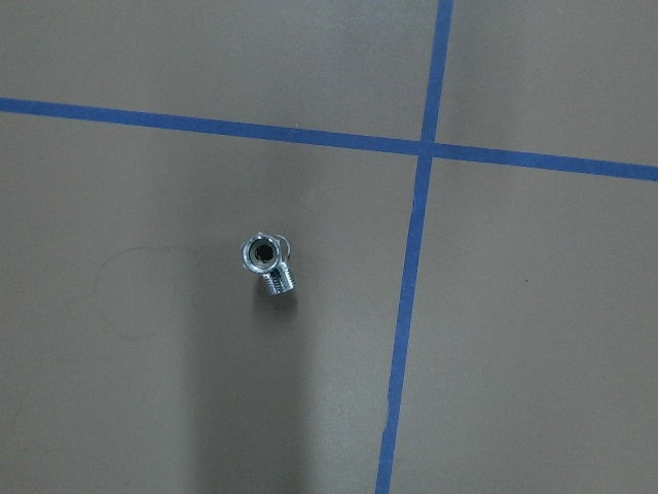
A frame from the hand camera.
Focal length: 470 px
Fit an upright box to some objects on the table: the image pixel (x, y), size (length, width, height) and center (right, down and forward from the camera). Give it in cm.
silver metal pipe fitting: [267, 255]; [4.0, 2.6, 6.0]; [-3.6, 1.0, 31.3] cm

